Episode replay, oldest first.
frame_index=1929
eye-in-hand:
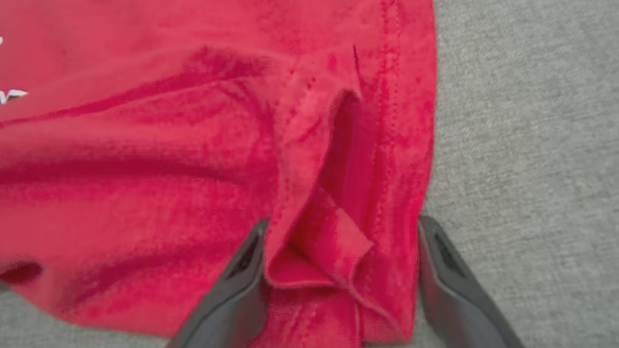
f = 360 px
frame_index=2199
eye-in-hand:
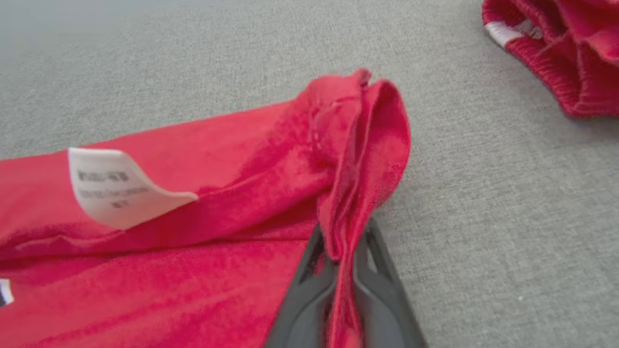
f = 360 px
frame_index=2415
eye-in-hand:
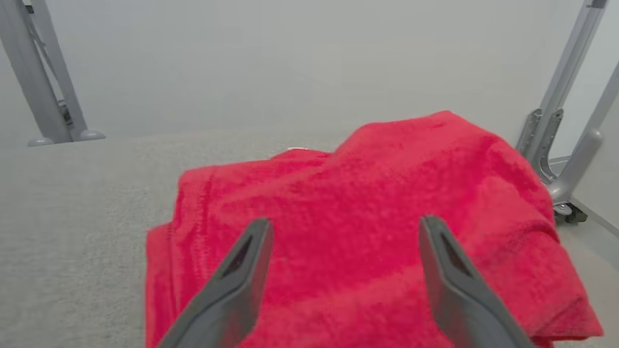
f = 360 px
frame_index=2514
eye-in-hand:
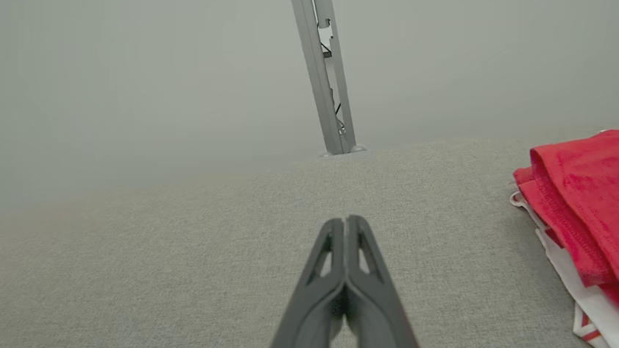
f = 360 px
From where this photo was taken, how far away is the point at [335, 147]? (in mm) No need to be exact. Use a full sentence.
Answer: The scene depth at the point at [335, 147] is 812 millimetres.
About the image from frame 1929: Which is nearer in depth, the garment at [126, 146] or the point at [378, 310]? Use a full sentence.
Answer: The nearer to the camera, of the garment at [126, 146] and the point at [378, 310], is the point at [378, 310].
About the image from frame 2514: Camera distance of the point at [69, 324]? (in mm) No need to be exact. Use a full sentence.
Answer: The point at [69, 324] lies at roughly 305 millimetres from the camera.
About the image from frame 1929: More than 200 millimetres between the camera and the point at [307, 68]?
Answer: No.
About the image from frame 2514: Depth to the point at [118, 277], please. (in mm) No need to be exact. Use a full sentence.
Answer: The point at [118, 277] sits 345 millimetres from the camera.
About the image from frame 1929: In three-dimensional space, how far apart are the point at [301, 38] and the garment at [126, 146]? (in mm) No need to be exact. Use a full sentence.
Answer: Measured point to point, the point at [301, 38] and the garment at [126, 146] are 67 millimetres apart.
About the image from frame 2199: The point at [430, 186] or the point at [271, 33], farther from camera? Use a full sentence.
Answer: Checking the point at [430, 186] against the point at [271, 33], the farther from the camera turns out to be the point at [271, 33].
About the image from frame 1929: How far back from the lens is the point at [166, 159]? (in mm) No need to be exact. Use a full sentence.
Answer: The scene depth at the point at [166, 159] is 115 millimetres.
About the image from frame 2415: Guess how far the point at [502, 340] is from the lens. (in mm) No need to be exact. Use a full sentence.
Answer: Judging by eye, the point at [502, 340] is 64 millimetres from the camera.
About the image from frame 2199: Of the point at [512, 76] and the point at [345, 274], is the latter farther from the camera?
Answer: No.
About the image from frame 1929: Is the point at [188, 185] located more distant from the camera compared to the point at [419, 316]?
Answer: Yes.
